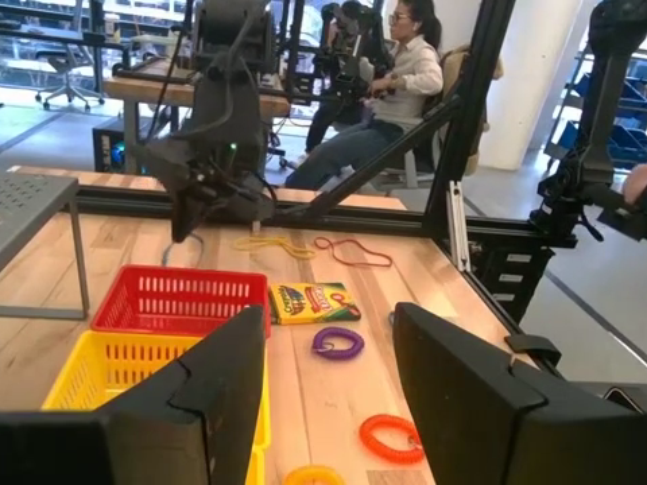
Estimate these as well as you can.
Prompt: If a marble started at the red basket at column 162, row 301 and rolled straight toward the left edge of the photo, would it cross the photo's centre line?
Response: no

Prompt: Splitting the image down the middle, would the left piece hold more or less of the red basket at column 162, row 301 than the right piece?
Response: more

